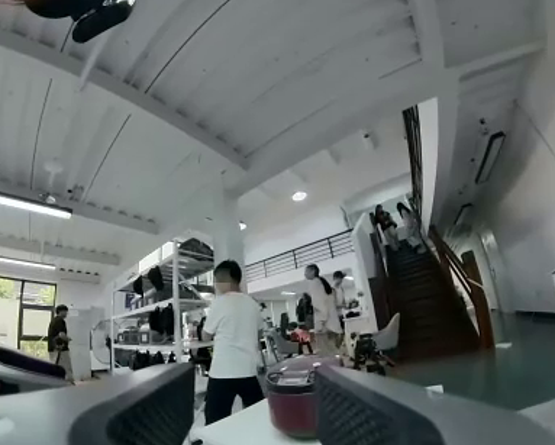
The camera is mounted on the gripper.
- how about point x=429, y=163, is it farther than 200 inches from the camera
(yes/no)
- no
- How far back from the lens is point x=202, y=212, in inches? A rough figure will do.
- Somewhere near 104 inches.
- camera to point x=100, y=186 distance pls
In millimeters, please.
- The camera is 2149 millimeters from point x=100, y=186.
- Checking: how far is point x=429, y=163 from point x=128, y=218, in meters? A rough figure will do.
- Roughly 4.41 meters.
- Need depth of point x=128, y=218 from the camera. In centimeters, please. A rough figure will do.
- Somewhere near 279 centimeters.
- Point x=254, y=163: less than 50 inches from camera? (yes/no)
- no
